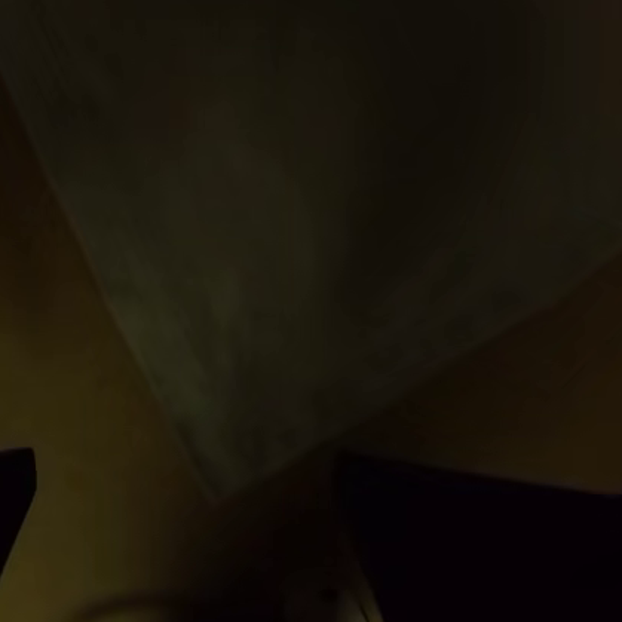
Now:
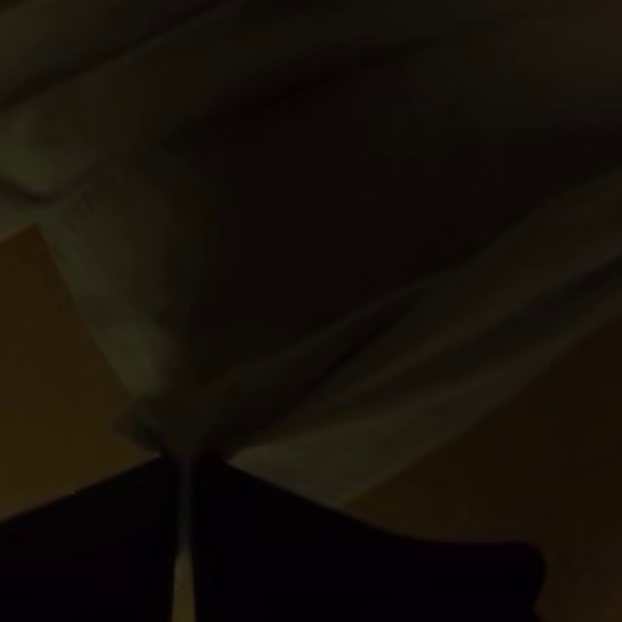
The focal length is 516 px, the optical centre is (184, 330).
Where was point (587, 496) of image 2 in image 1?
[524, 85]
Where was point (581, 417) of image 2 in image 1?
out of view
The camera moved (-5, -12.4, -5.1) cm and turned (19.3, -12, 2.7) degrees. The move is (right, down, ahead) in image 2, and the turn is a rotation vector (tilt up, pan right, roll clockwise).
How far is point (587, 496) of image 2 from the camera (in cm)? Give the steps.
Same point in image 1: (524, 85)
Lens distortion: too large to triangulate
Depth by eye ≈ 17.7 cm
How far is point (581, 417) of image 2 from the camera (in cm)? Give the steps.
Same point in image 1: out of view, so can't triangulate
Depth by eye ≈ 17.9 cm
